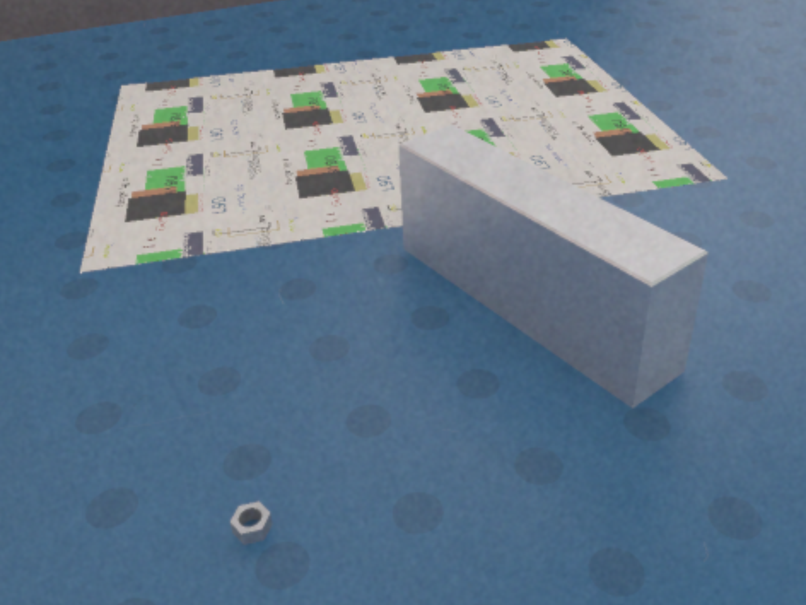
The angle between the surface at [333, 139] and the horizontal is 0 deg.
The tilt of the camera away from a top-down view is 53 deg.
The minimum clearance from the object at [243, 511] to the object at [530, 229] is 0.11 metres.
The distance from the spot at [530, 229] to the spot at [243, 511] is 0.13 metres.
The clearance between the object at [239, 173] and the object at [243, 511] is 0.14 metres.
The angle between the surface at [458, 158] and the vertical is 90 deg.
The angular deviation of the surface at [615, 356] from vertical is 0 deg.
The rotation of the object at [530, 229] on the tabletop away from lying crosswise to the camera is 53 deg.
